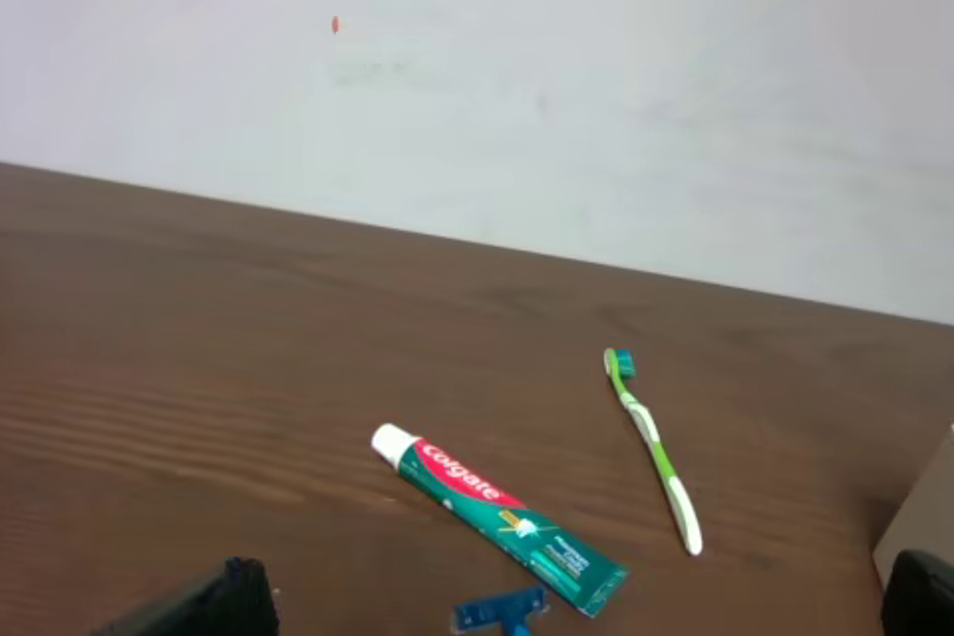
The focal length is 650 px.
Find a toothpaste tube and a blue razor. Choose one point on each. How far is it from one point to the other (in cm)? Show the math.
Toothpaste tube: pixel (583, 575), depth ≈ 29.2 cm
Blue razor: pixel (507, 609), depth ≈ 28.1 cm
Difference across the image ≈ 3.5 cm
Depth difference = 29.2 - 28.1 = 1.1 cm
Distance = √(difference across the image² + depth difference²) = √(3.5² + 1.1²) = 3.7 cm
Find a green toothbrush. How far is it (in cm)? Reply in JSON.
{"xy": [619, 360], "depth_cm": 45.3}
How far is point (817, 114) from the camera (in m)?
0.536
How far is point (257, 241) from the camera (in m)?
0.541
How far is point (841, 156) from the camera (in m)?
0.553
